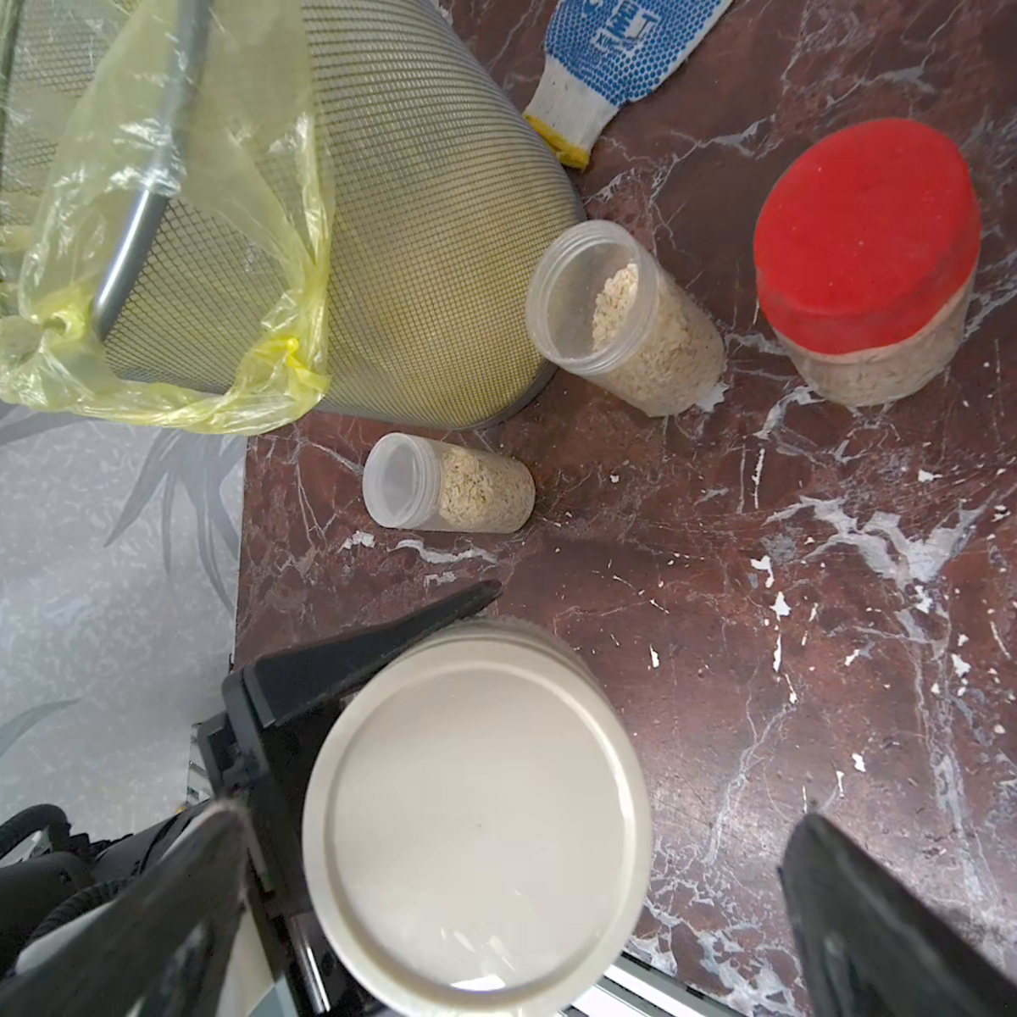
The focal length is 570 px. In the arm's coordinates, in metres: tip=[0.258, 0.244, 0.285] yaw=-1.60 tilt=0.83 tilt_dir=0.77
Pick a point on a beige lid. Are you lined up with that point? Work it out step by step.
Beige lid: pixel (475, 814)
Spot straight below the gripper: (622, 771)
Gap right in the picture ≈ -0.030 m
Gap up in the picture ≈ -0.011 m
Picture right, in the arm's axes = (cos(yaw), sin(yaw)) = (cos(-1.60), sin(-1.60)) = (-0.029, -1.000)
Picture up, in the arm's axes = (-sin(yaw), cos(yaw)) = (1.000, -0.029)
Move = gap right * picture right + gap up * picture up = -0.030 * (-0.029, -1.000) + (-0.011) * (1.000, -0.029) = (-0.010, 0.030) m
New position = tip + move = (0.258, 0.244) + (-0.010, 0.030) = (0.248, 0.274) m
Distance to move = sqrt((-0.010)^2 + 0.030^2) = 0.032 m
Lined up (within 0.02 m)? 0.032 >= 0.02, so no
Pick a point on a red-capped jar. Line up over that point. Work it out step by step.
Red-capped jar: pixel (870, 217)
Spot straight below the gripper: (622, 771)
Gap right in the picture ≈ 0.041 m
Gap up in the picture ≈ 0.153 m
Picture right, in the arm's axes = (cos(yaw), sin(yaw)) = (cos(-1.60), sin(-1.60)) = (-0.029, -1.000)
Picture up, in the arm's axes = (-sin(yaw), cos(yaw)) = (1.000, -0.029)
Move = gap right * picture right + gap up * picture up = 0.041 * (-0.029, -1.000) + 0.153 * (1.000, -0.029) = (0.152, -0.045) m
New position = tip + move = (0.258, 0.244) + (0.152, -0.045) = (0.410, 0.199) m
Distance to move = sqrt(0.152^2 + (-0.045)^2) = 0.159 m
Lined up to begin with (within 0.02 m)? 0.159 >= 0.02, so no
